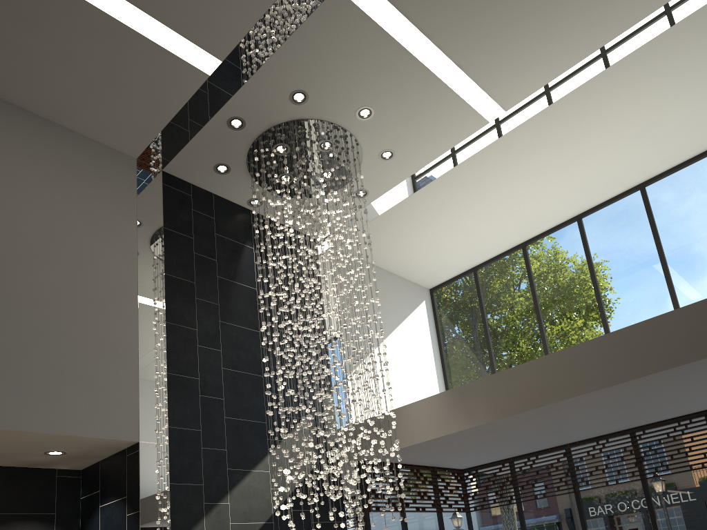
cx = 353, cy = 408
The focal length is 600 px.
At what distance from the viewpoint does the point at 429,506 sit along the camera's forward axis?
828 centimetres

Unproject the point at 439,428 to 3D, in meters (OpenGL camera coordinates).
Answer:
(0.98, -0.24, -6.78)

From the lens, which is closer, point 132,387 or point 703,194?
point 132,387

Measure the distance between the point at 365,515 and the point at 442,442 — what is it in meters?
1.35

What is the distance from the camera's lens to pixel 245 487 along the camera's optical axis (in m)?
6.26

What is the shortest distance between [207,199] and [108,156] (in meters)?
1.18

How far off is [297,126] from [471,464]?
5.11 meters

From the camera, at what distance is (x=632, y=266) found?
7.82m

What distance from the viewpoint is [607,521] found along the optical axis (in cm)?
761

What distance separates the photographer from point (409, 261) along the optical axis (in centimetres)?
913

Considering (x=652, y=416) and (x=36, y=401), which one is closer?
(x=36, y=401)

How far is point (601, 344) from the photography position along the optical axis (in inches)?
221

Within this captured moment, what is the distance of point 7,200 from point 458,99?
4.41 m

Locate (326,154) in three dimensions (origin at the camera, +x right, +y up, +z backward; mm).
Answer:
(-302, 2809, -6588)

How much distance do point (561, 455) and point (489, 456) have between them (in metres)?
0.97

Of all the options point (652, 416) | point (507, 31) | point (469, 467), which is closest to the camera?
point (507, 31)

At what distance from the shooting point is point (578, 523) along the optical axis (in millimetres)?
7875

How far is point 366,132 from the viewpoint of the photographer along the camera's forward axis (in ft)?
21.0

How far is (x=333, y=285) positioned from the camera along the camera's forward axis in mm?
6355

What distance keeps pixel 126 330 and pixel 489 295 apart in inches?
223

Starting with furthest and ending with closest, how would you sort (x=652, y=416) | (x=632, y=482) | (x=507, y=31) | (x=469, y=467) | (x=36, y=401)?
1. (x=469, y=467)
2. (x=632, y=482)
3. (x=652, y=416)
4. (x=507, y=31)
5. (x=36, y=401)

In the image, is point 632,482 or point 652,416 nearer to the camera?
point 652,416

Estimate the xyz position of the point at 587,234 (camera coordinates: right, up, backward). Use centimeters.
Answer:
(327, 241, -829)
